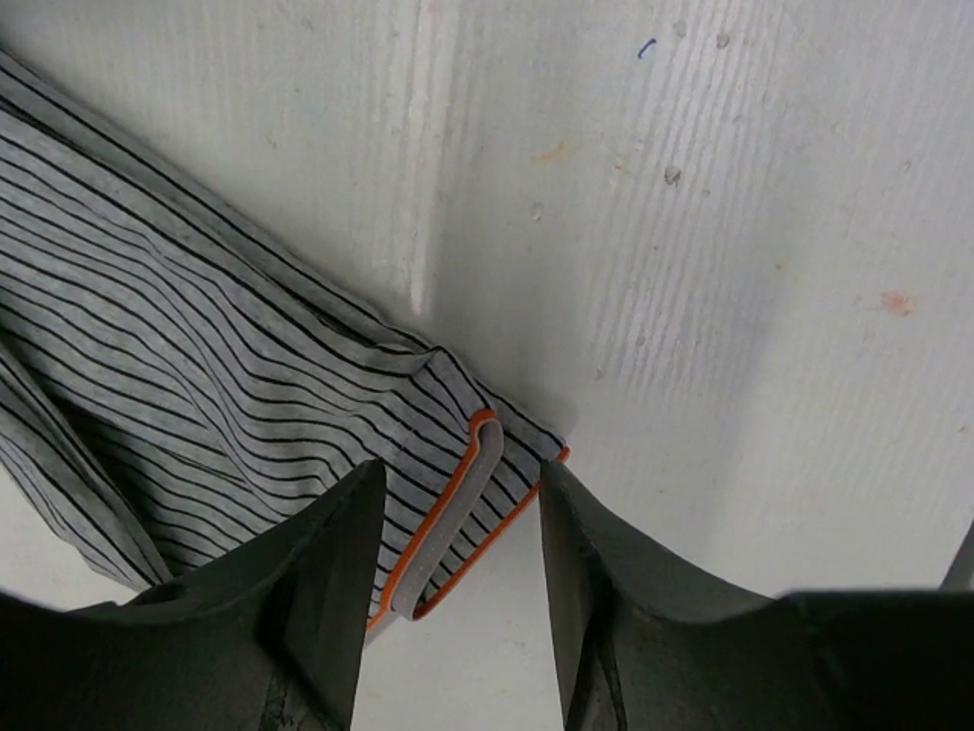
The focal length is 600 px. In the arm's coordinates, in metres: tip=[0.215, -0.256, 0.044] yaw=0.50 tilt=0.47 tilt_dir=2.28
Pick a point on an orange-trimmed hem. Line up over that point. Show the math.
Orange-trimmed hem: at (484, 414)
Spot straight below the gripper: (471, 440)
Offset right in the image ~ 0.004 m
Offset up in the image ~ 0.007 m
Image right, in the arm's axes = (cos(yaw), sin(yaw)) = (cos(0.50), sin(0.50)) = (0.878, 0.479)
Image up, in the arm's axes = (-sin(yaw), cos(yaw)) = (-0.479, 0.878)
Move = offset right * image right + offset up * image up = 0.004 * (0.878, 0.479) + 0.007 * (-0.479, 0.878) = (0.000, 0.008) m
Target = tip + move = (0.215, -0.256) + (0.000, 0.008) = (0.215, -0.248) m
Length of the move = sqrt(0.000**2 + 0.008**2) = 0.008 m
Lined up before the move (within 0.02 m)? 0.008 < 0.02, so yes
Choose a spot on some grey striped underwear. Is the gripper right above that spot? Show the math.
Grey striped underwear: at (194, 384)
Spot straight below the gripper: (471, 440)
Offset right in the image ~ -0.083 m
Offset up in the image ~ 0.009 m
Image right, in the arm's axes = (cos(yaw), sin(yaw)) = (cos(0.50), sin(0.50)) = (0.878, 0.479)
Image up, in the arm's axes = (-sin(yaw), cos(yaw)) = (-0.479, 0.878)
Move = offset right * image right + offset up * image up = -0.083 * (0.878, 0.479) + 0.009 * (-0.479, 0.878) = (-0.077, -0.032) m
Target = tip + move = (0.215, -0.256) + (-0.077, -0.032) = (0.138, -0.288) m
Length of the move = sqrt((-0.077)**2 + (-0.032)**2) = 0.083 m
Lined up (within 0.02 m)? 0.083 >= 0.02, so no
